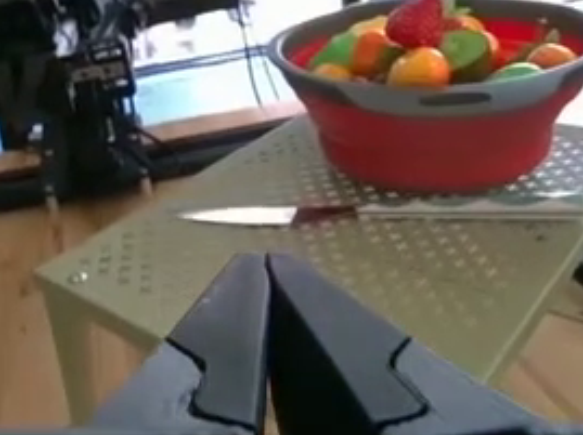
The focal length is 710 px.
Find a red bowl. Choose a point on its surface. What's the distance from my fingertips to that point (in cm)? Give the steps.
Where the fingertips would meet: at (275, 275), depth ≈ 10.9 cm
Red bowl: at (451, 122), depth ≈ 35.1 cm
Forward = object depth - fingertip depth = 35.1 - 10.9 = 24.2 cm
Right of the fingertips ≈ 11.2 cm
Down from the fingertips ≈ -3.5 cm
Total distance = √(forward² + right² + down²) = √(24.2² + 11.2² + (-3.5)²) = 26.9 cm
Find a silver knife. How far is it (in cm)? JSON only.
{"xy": [334, 213], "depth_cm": 40.3}
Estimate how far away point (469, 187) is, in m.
0.391
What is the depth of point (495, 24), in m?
0.477
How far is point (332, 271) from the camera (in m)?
0.355
